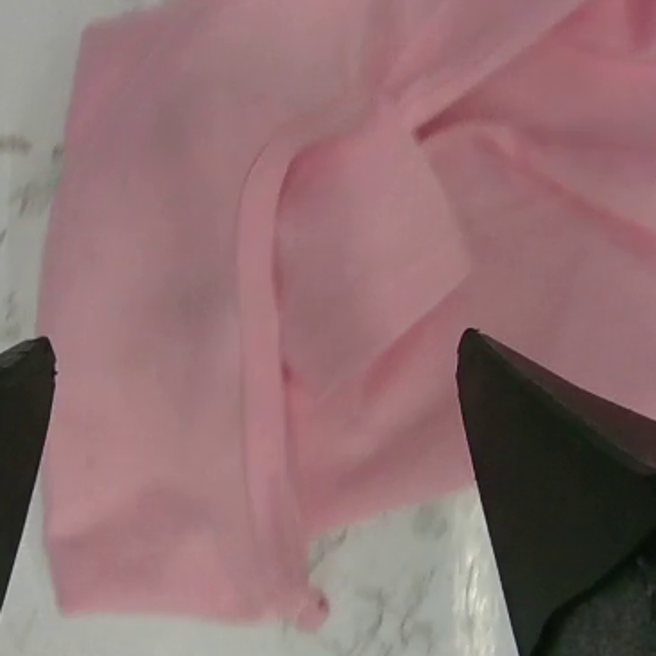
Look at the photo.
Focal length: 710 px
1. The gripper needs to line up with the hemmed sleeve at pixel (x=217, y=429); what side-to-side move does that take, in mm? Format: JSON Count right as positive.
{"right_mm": -14}
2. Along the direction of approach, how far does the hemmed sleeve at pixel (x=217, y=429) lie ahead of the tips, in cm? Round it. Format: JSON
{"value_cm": 4}
